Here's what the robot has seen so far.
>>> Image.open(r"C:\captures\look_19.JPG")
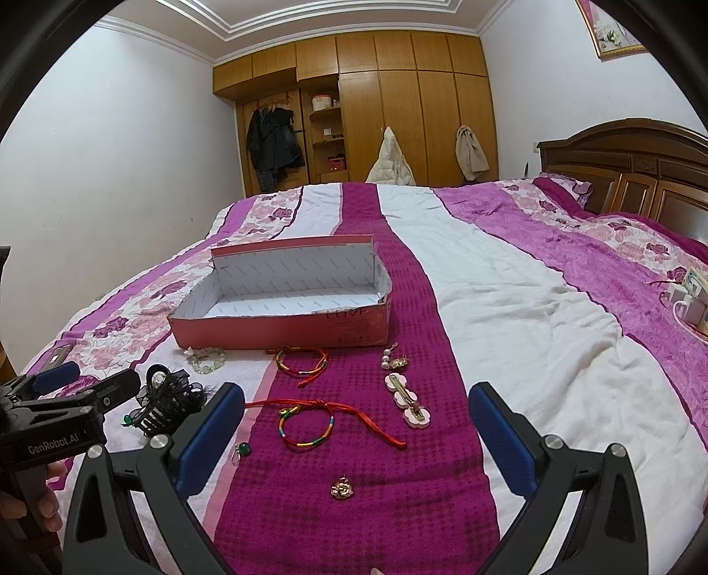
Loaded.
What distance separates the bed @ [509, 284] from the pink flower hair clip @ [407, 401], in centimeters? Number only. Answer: 29.3
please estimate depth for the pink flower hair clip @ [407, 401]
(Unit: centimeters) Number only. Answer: 20.7
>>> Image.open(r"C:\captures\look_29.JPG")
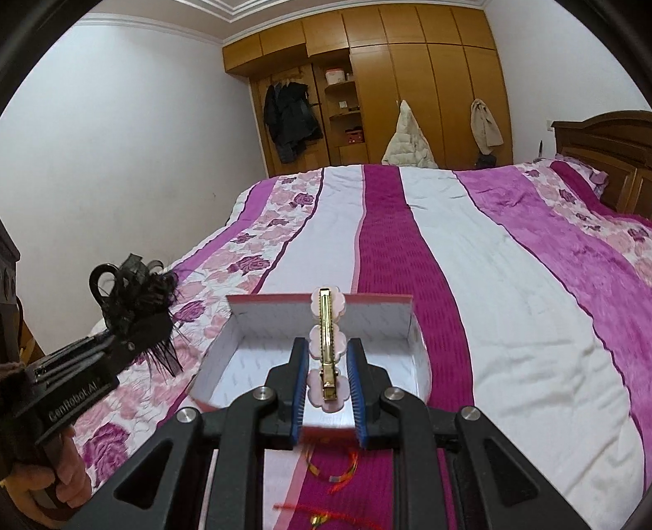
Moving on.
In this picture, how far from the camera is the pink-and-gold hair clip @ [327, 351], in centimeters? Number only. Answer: 11.1
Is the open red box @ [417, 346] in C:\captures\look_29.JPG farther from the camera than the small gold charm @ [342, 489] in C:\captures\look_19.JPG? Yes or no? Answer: yes
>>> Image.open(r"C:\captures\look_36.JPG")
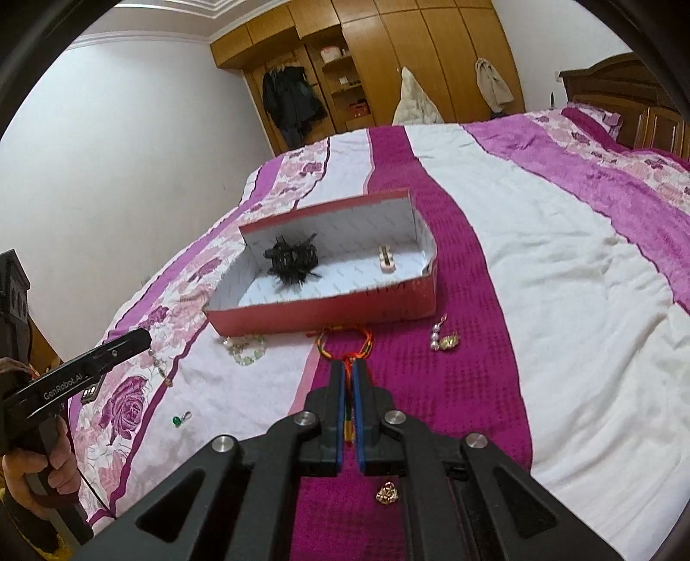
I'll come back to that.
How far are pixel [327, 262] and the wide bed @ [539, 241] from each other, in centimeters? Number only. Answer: 30.7
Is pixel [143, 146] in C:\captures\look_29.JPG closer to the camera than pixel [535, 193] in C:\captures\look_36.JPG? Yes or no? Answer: no
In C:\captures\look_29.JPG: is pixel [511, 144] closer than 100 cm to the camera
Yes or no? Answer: no
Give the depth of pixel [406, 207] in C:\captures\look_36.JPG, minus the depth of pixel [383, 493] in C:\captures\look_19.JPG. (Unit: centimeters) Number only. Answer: 19.2
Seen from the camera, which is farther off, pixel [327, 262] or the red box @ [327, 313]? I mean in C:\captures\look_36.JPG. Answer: pixel [327, 262]
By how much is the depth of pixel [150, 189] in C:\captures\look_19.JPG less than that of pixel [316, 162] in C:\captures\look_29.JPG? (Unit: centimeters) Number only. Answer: 148.1
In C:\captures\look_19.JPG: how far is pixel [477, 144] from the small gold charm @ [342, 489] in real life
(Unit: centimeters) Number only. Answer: 293.0
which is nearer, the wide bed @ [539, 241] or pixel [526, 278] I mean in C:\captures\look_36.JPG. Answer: pixel [526, 278]
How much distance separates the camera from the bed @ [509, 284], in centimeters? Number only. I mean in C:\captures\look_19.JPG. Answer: 38.3
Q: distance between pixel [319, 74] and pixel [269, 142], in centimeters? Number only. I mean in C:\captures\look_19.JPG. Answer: 100.2
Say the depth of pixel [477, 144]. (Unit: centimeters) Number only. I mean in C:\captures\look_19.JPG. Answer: 215.3
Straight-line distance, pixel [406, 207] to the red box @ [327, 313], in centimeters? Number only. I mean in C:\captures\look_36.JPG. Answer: 18.5
